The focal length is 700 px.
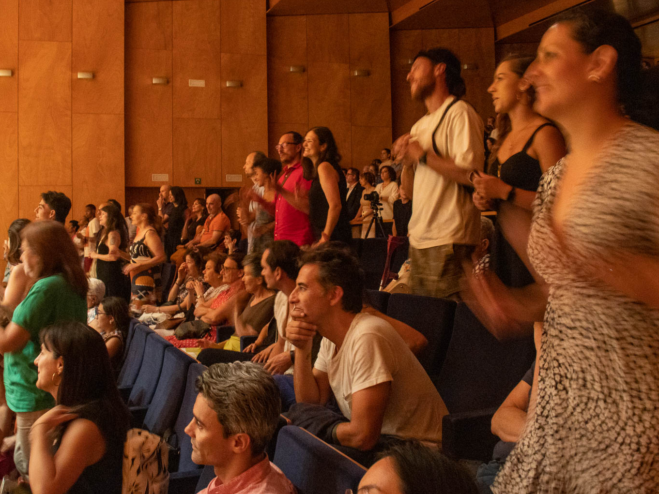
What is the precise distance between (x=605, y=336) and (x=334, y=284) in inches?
45.5

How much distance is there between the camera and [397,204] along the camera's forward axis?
6.63 metres

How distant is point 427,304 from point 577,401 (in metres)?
1.60

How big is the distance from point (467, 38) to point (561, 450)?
1120cm

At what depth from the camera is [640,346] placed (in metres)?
1.00

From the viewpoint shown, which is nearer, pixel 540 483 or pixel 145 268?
pixel 540 483

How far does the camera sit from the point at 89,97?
9809mm

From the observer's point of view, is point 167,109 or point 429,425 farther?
point 167,109

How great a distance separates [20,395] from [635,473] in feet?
7.21

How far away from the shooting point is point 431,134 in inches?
104

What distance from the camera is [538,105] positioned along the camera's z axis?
115 centimetres

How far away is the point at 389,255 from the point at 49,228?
123 inches

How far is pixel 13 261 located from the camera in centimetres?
363

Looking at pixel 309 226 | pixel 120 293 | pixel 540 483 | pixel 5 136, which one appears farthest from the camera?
pixel 5 136

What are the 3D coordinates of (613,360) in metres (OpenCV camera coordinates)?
(0.40, 0.16, 1.02)

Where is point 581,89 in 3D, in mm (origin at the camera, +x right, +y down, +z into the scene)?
(386, -243, 1092)

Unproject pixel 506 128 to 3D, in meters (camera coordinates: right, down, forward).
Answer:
(0.59, -0.40, 2.36)

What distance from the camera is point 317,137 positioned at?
3.63 m

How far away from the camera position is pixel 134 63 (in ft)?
33.2

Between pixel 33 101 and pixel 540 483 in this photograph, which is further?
pixel 33 101

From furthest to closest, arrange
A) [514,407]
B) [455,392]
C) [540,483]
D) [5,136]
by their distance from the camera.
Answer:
[5,136], [455,392], [514,407], [540,483]

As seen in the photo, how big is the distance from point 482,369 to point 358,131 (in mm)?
8867

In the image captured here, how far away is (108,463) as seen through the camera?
2.02 metres
